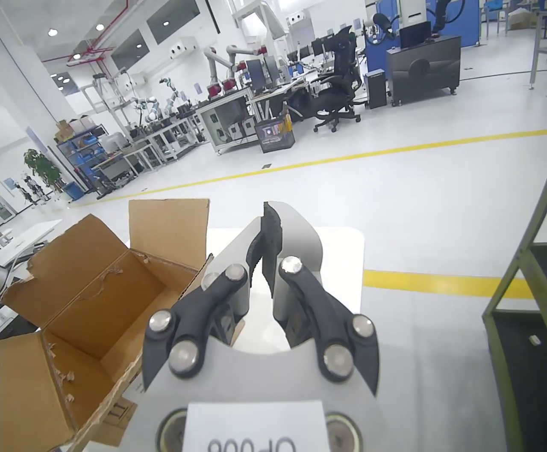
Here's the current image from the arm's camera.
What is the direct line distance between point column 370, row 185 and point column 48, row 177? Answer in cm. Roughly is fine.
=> Approx. 727cm.
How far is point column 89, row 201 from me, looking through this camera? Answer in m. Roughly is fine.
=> Approx. 4.85m.
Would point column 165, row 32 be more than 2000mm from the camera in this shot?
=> Yes.
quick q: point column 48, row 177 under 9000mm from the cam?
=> Yes.
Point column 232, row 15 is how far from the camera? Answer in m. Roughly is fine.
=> Approx. 5.16m.
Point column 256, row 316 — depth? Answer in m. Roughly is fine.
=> Approx. 0.42m.
